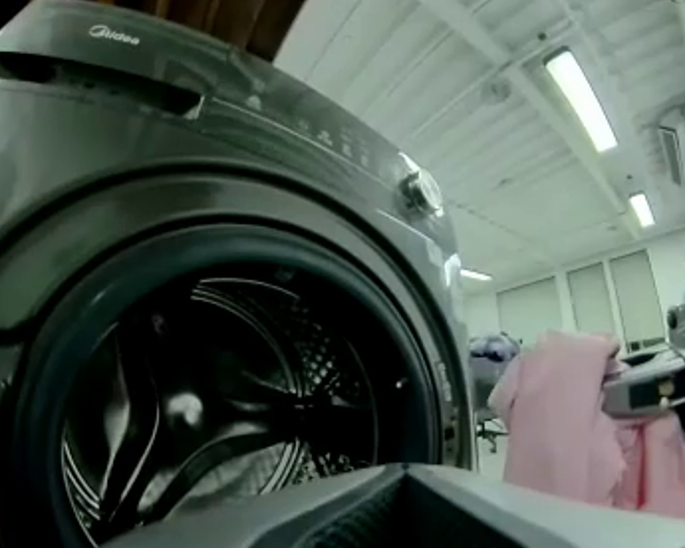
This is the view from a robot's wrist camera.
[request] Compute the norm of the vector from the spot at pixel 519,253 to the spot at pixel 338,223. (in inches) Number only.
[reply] 211.2
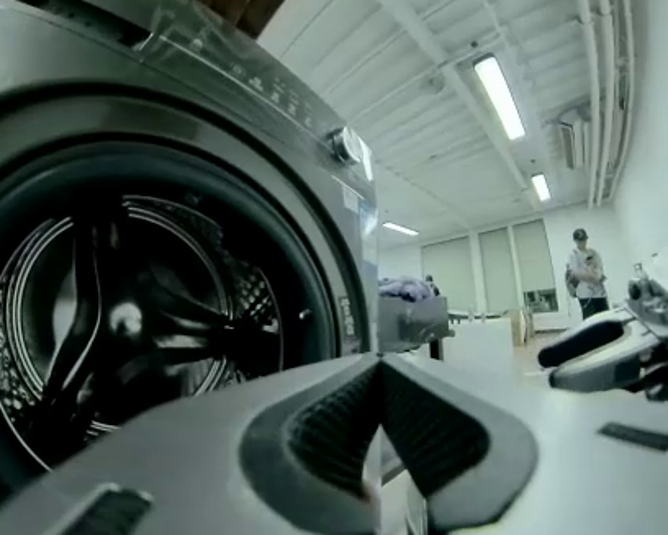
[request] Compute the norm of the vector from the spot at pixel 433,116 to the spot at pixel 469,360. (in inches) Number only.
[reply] 116.1
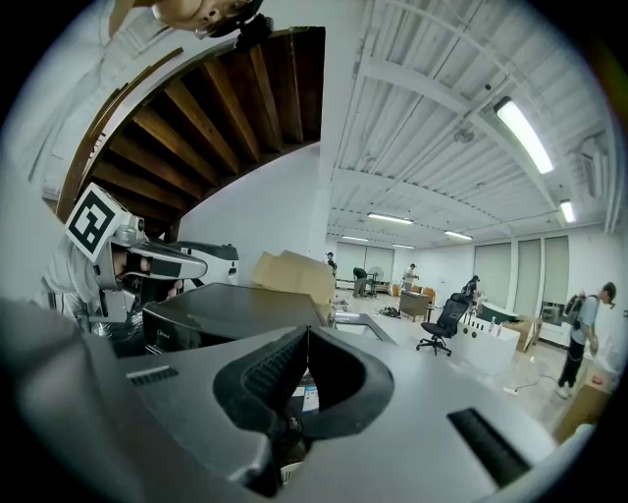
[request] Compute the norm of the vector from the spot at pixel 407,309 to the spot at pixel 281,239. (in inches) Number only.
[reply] 170.6
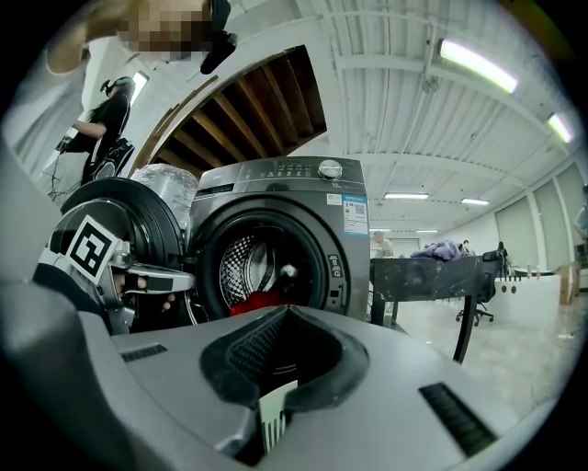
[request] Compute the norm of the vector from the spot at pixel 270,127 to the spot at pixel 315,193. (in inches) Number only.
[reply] 67.3
